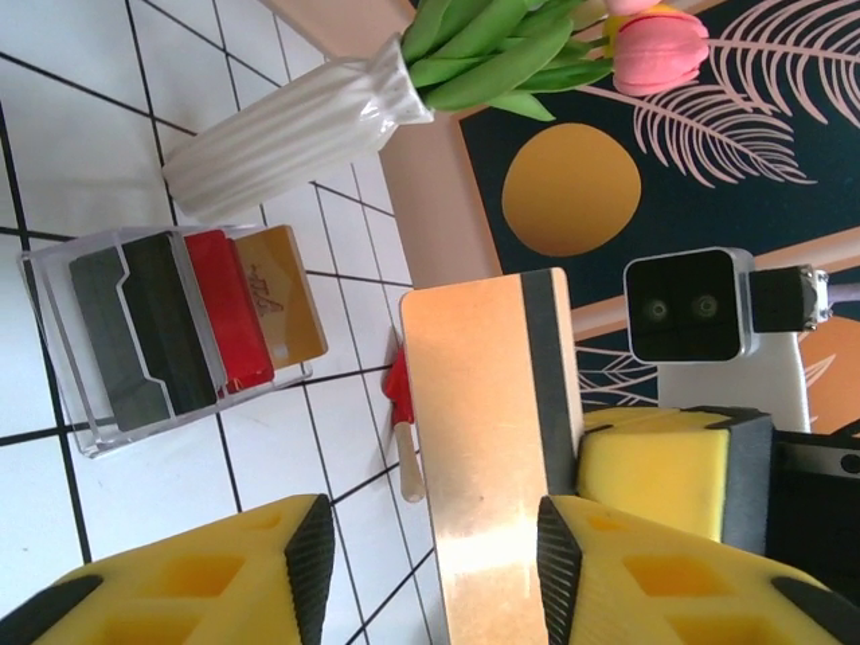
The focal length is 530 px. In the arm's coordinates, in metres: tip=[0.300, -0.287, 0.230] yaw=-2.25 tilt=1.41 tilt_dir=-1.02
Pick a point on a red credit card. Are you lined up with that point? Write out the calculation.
Red credit card: pixel (219, 272)
Where the gripper would land if lowered vertically: left of the image
Offset right in the image ≈ 0.045 m
Offset up in the image ≈ 0.182 m
Image right, in the arm's axes = (cos(yaw), sin(yaw)) = (cos(-2.25), sin(-2.25)) = (-0.628, -0.778)
Image up, in the arm's axes = (-sin(yaw), cos(yaw)) = (0.778, -0.628)
Move = offset right · image right + offset up · image up = 0.045 · (-0.628, -0.778) + 0.182 · (0.778, -0.628) = (0.113, -0.149) m
Goal = tip + move = (0.300, -0.287) + (0.113, -0.149) = (0.413, -0.436) m
Distance to move = √(0.113² + (-0.149)²) = 0.187 m
Lined up (within 0.02 m)? 0.187 ≥ 0.02, so no
